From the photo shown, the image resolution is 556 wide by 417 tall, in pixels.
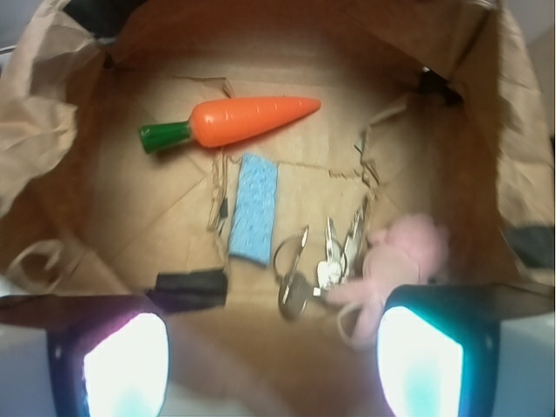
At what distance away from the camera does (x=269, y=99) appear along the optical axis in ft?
0.657

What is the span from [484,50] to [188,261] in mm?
210

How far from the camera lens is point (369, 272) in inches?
6.79

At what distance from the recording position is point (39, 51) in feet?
0.353

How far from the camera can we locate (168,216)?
7.77 inches

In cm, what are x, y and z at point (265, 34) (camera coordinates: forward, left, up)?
(19.2, -0.1, 12.3)

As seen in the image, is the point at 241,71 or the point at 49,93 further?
the point at 241,71

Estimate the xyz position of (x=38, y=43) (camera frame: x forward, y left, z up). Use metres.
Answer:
(0.107, 0.094, 0.070)

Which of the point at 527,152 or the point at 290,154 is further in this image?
the point at 290,154

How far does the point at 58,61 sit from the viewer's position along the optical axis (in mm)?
115

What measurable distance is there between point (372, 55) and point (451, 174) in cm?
9.9

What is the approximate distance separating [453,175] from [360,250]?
0.262 ft

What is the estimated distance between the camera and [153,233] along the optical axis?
195 mm

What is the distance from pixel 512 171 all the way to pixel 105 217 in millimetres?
231

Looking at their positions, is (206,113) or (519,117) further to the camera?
(206,113)

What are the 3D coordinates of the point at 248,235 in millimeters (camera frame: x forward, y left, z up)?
(183, 10, -15)

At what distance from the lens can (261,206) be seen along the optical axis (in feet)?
0.618

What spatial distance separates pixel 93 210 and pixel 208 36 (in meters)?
0.144

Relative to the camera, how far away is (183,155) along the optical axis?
0.204m

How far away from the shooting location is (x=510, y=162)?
0.118 m

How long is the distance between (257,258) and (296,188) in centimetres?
5.9
